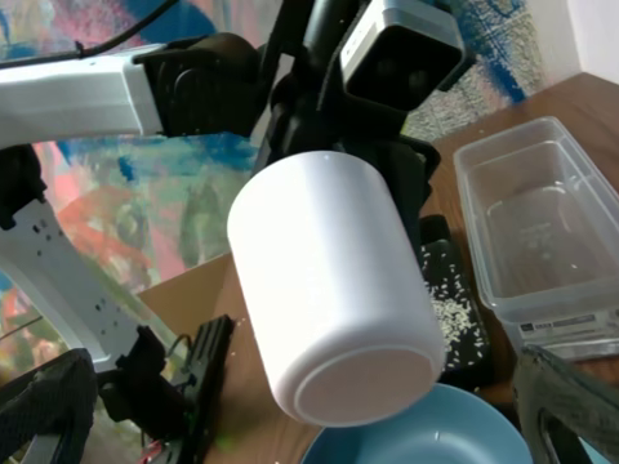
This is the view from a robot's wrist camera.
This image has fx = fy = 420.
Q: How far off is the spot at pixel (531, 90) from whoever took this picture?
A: 85.0 centimetres.
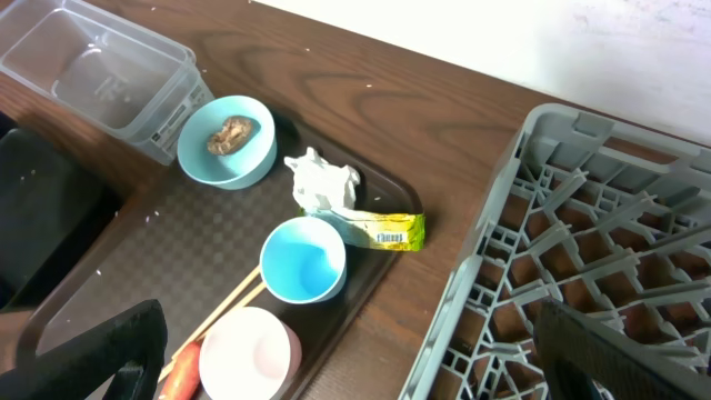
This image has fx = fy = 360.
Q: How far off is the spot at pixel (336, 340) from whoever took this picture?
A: 36.6 centimetres.
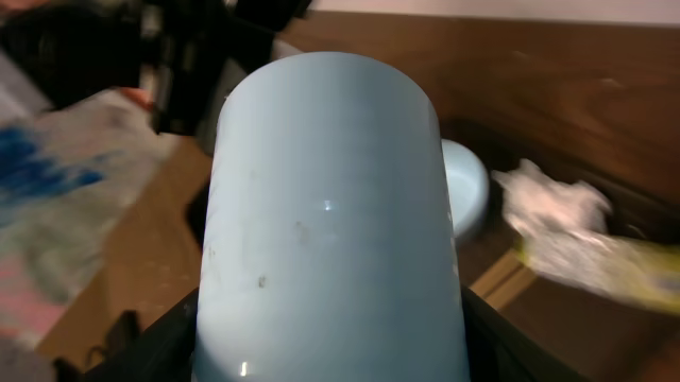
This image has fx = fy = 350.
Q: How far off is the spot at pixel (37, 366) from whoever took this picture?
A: 38.8 centimetres.
